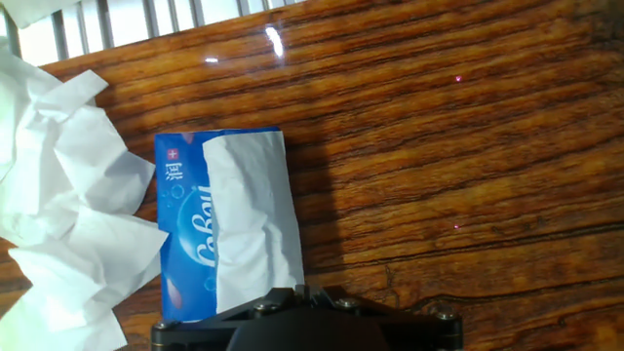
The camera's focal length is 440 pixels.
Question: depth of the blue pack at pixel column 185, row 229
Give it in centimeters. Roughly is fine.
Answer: 32cm from the camera.

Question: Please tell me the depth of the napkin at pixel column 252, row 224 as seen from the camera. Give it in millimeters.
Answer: Maybe 307mm.

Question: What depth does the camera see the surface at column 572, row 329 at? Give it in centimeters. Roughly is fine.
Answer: 37cm, roughly.

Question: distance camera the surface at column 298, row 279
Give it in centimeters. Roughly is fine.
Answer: The surface at column 298, row 279 sits about 33cm away.

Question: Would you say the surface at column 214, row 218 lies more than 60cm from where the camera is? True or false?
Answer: false

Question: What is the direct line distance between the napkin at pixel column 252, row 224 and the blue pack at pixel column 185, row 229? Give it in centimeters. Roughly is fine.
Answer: Just about 5cm.

